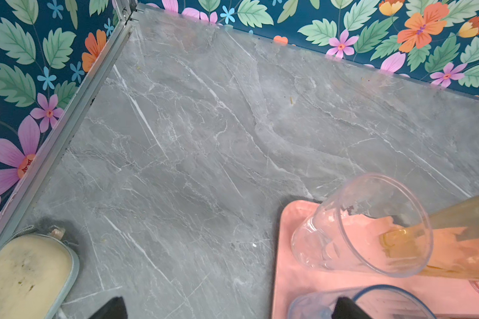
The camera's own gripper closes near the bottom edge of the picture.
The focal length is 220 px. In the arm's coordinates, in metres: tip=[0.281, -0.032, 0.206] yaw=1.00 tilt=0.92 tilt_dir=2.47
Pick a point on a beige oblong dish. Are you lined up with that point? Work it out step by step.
Beige oblong dish: at (2, 299)
Going straight down, the gripper lands at: (214, 300)
Offset right in the picture: about -0.203 m
Offset up in the picture: about 0.002 m
Picture right, in the arm's axes = (cos(yaw), sin(yaw)) = (cos(1.00), sin(1.00)) = (0.540, 0.841)
Picture up, in the arm's axes = (-sin(yaw), cos(yaw)) = (-0.841, 0.540)
Move = offset right * picture right + offset up * picture up = -0.203 * (0.540, 0.841) + 0.002 * (-0.841, 0.540) = (-0.111, -0.170) m
Target = tip + move = (0.281, -0.032) + (-0.111, -0.170) = (0.170, -0.202) m
Distance to move = sqrt((-0.111)^2 + (-0.170)^2) = 0.203 m
Lined up (within 0.02 m)? 0.203 >= 0.02, so no
